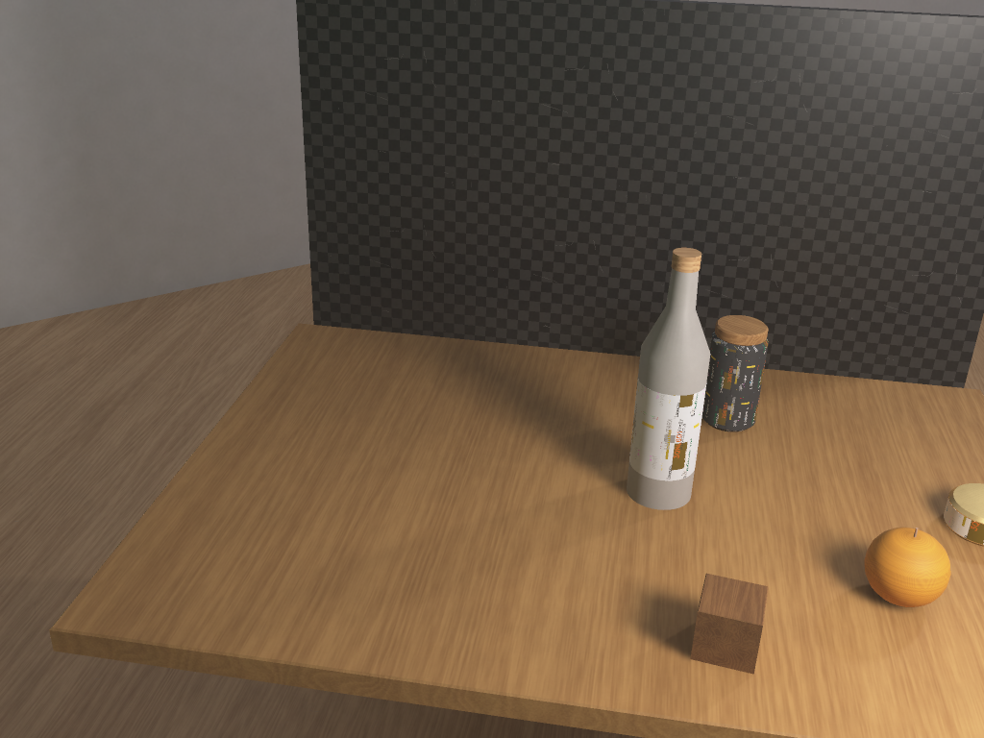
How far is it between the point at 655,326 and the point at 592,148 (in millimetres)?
488

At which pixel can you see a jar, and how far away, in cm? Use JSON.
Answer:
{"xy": [735, 373], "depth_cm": 132.3}

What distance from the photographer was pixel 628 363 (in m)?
1.538

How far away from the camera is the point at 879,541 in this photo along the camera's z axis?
3.459ft

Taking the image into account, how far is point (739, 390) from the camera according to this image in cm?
133.3

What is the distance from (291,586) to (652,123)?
2.781 ft

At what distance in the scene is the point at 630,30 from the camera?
4.773 feet

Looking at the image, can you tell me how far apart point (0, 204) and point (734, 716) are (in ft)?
8.552

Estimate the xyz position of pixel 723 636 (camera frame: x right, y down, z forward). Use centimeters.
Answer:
(21.3, 24.6, 96.1)

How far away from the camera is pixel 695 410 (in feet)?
3.784

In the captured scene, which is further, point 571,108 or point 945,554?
point 571,108

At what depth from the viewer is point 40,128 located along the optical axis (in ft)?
9.350

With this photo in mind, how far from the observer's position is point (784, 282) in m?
1.580

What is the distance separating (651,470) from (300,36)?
0.839 meters

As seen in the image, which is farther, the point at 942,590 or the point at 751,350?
the point at 751,350

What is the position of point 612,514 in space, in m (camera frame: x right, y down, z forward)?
(0.138, 0.166, 1.193)

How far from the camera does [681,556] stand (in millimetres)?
1126

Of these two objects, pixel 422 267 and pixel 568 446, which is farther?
pixel 422 267
